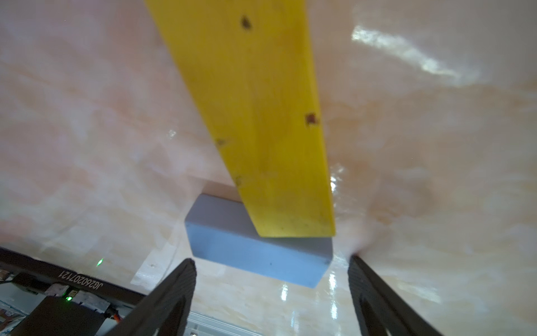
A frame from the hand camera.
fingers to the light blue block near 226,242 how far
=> 30 mm
